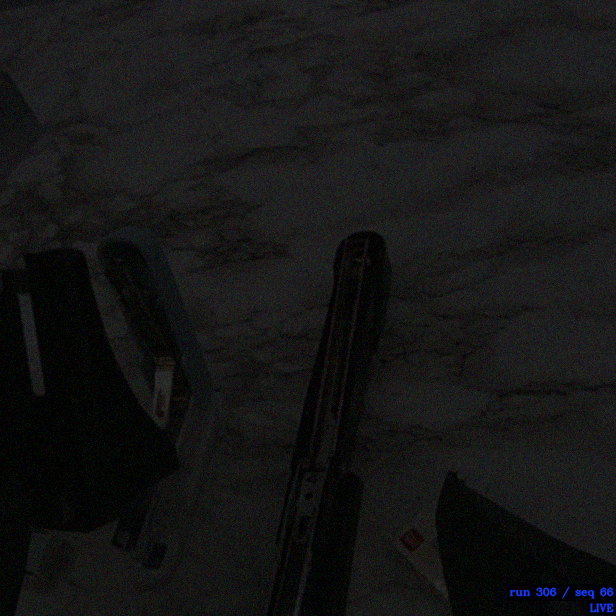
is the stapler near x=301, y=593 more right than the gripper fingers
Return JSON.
{"value": true}
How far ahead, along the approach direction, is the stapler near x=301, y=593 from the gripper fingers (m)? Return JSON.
{"value_m": 0.056}
